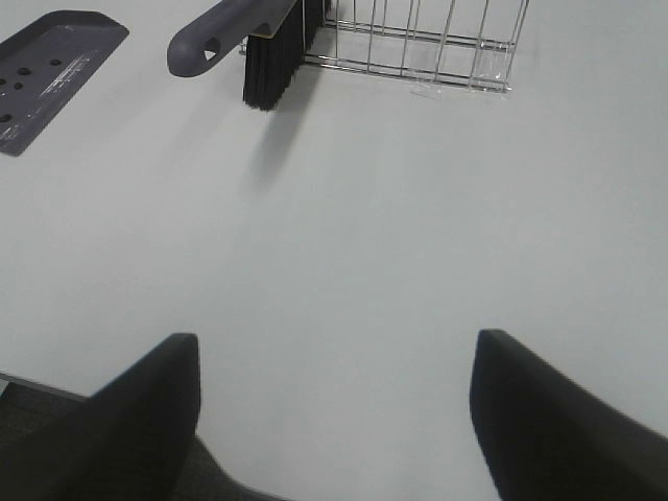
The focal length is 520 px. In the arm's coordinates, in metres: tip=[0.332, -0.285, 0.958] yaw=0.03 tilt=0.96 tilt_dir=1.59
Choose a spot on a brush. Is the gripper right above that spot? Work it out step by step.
Brush: at (221, 28)
Going straight down, the gripper lands: below the image
Offset right in the image ≈ -0.068 m
Offset up in the image ≈ 0.262 m
Image right, in the arm's axes = (cos(yaw), sin(yaw)) = (cos(0.03), sin(0.03)) = (1.000, 0.030)
Image up, in the arm's axes = (-sin(yaw), cos(yaw)) = (-0.030, 1.000)
Move = offset right × image right + offset up × image up = -0.068 × (1.000, 0.030) + 0.262 × (-0.030, 1.000) = (-0.076, 0.260) m
Goal = tip + move = (0.332, -0.285) + (-0.076, 0.260) = (0.256, -0.025) m
Distance to move = √((-0.076)² + 0.260²) = 0.271 m
Lined up (within 0.02 m)? 0.271 ≥ 0.02, so no
